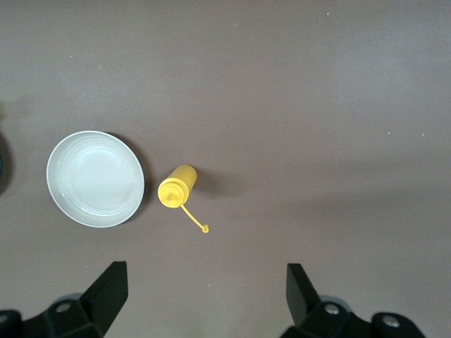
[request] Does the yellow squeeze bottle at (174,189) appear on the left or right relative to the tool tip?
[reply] Left, as far as I can tell.
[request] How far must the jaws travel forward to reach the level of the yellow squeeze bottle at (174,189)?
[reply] Something like 0.245 m.
